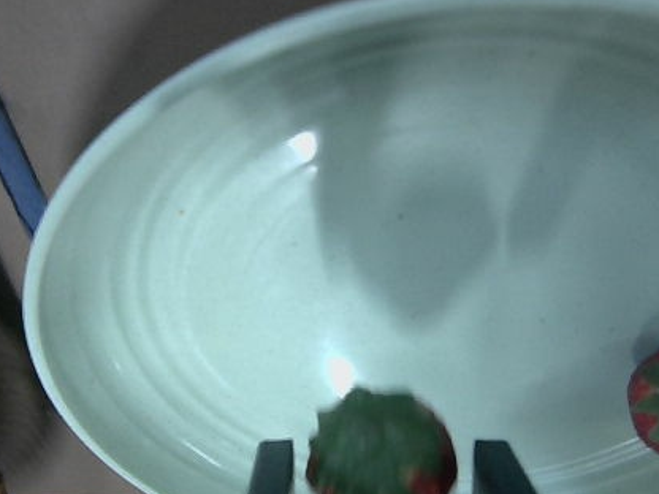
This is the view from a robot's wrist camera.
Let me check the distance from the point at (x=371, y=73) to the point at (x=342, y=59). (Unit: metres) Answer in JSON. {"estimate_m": 0.007}
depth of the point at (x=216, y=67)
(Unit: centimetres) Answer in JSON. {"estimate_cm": 11.3}
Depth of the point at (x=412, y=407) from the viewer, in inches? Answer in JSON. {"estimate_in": 6.1}
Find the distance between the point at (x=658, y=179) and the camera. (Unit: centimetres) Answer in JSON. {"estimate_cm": 14.7}
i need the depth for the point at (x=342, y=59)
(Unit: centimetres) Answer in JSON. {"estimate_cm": 12.3}
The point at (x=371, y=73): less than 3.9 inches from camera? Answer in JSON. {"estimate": false}
